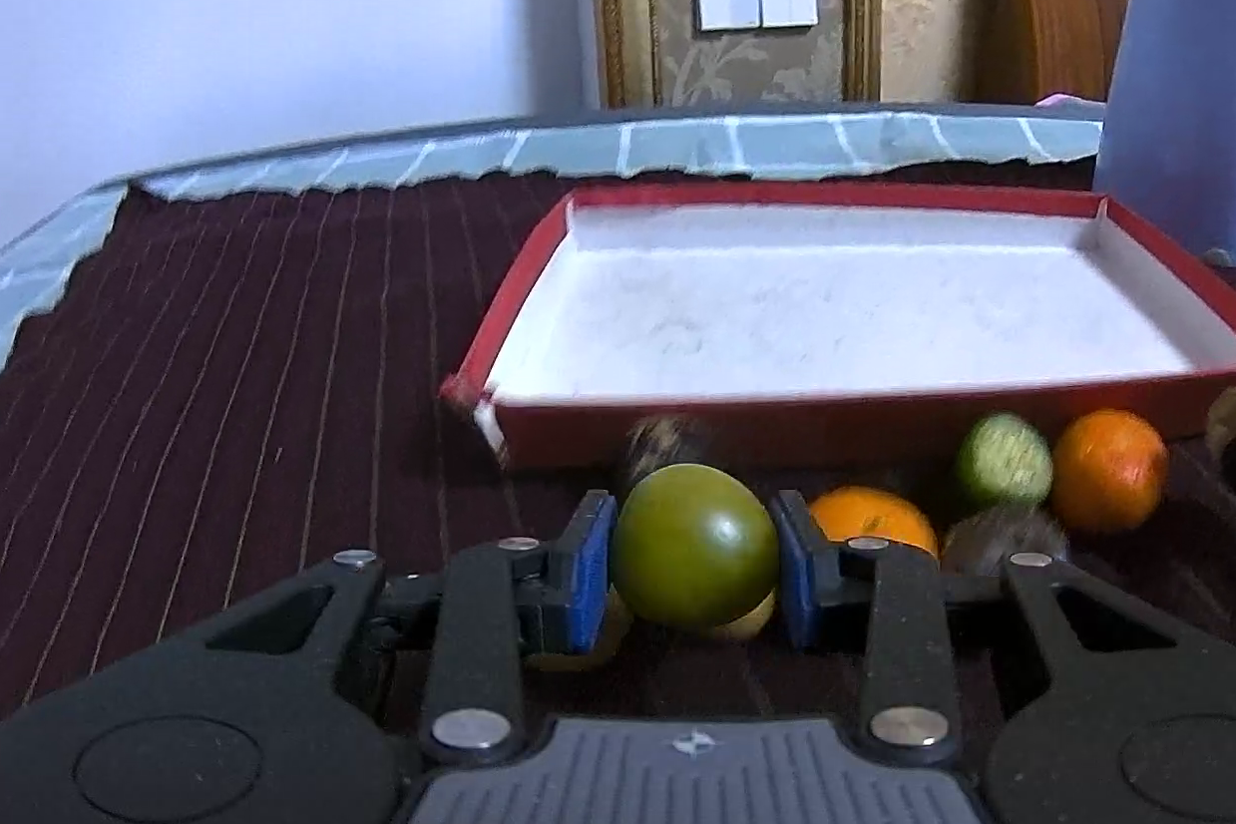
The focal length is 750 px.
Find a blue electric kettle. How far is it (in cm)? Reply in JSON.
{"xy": [1206, 145], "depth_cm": 36.9}
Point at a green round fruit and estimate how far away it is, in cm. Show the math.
Position in the image: (690, 541)
Edge pixels: (694, 464), (694, 628)
Span in pixels = 628 - 464 = 164 px
Actual span ≈ 3.1 cm
Depth = focal length × actual span / span in pixels = 750 × 3.1 / 164 = 14.2 cm
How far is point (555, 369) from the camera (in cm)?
30.0
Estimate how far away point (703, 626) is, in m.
0.132
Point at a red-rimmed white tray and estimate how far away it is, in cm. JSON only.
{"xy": [818, 320], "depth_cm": 33.3}
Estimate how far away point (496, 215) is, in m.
0.460
